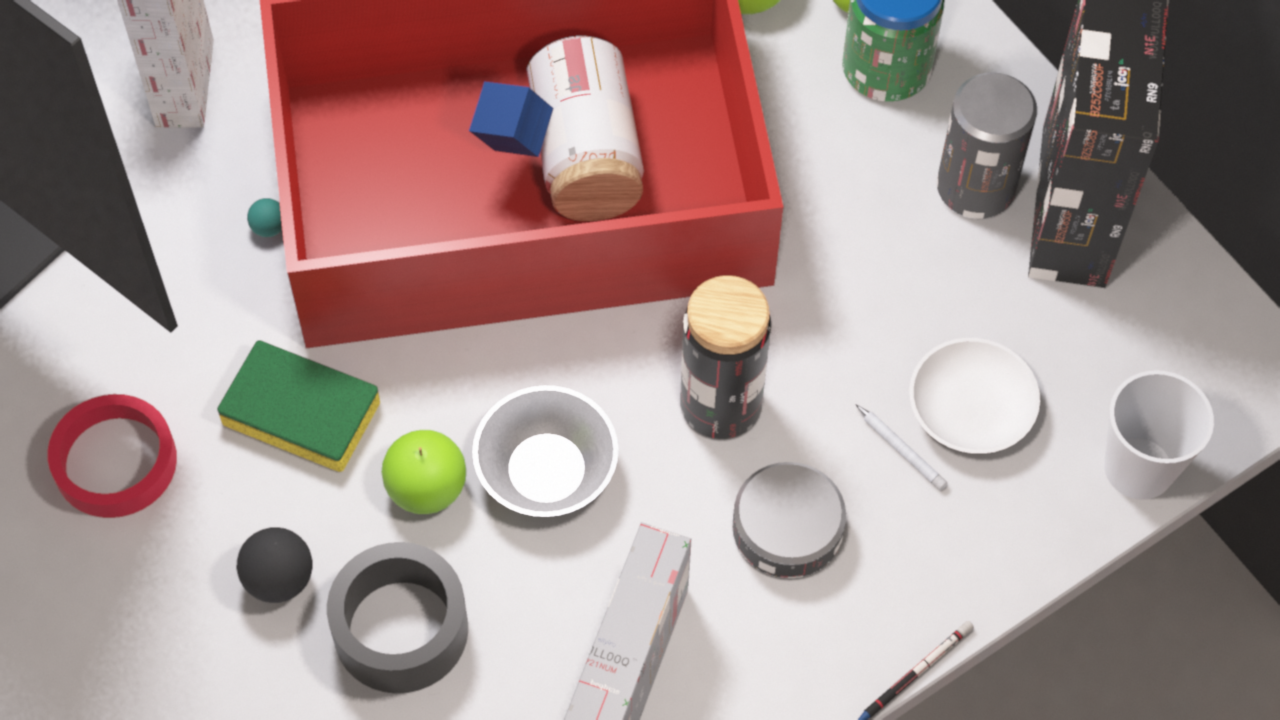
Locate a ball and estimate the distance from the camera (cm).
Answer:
[265,217], 191.0 cm

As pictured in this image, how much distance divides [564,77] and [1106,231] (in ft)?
1.473

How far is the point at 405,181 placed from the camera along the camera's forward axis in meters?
1.959

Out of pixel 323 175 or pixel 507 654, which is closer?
pixel 507 654

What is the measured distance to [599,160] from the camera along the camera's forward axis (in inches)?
73.97

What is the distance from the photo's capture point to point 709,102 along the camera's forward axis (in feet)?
6.557

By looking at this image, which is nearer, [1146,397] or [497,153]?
[1146,397]

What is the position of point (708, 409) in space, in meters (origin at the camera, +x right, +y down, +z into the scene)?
(0.052, 0.038, 1.805)

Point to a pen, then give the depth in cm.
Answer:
[916, 671], 175.3 cm

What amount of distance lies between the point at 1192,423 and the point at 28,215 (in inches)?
35.20

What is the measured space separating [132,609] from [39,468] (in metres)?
0.144

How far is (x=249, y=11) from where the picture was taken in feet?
6.705

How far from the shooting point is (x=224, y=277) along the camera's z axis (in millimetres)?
1918

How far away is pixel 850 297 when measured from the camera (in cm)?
191.3

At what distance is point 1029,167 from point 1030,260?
0.317 ft

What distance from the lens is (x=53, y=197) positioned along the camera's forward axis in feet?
5.595

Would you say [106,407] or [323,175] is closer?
[106,407]

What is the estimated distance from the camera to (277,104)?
1.854 metres

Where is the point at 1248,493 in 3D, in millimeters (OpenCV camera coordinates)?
(621, 136, 2416)
